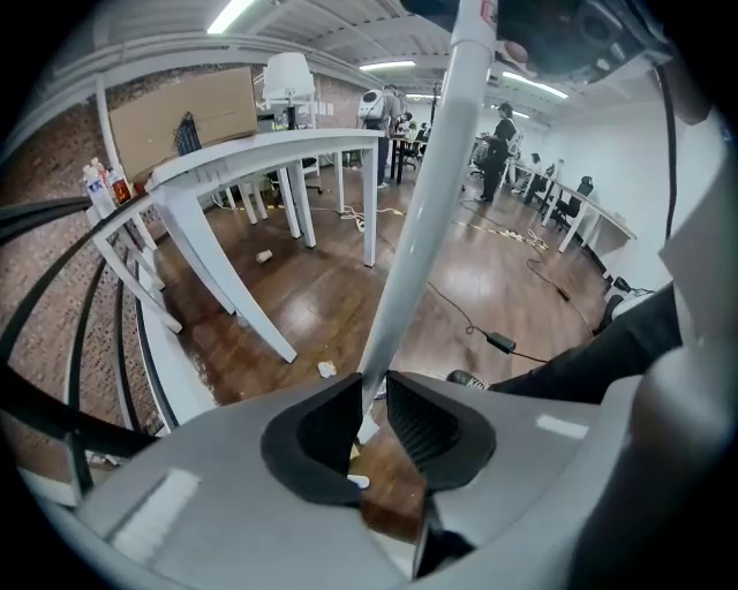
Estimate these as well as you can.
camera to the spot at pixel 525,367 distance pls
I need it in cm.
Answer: 65.6 cm, roughly.
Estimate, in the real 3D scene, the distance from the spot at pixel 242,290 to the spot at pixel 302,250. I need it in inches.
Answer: That's roughly 37.0 in.
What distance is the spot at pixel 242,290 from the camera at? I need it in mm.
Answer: I'd say 381 mm.
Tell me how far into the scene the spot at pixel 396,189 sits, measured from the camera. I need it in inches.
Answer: Depth: 95.4 in.
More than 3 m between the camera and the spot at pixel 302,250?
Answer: no
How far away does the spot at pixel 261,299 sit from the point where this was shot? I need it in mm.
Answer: The spot at pixel 261,299 sits about 928 mm away.
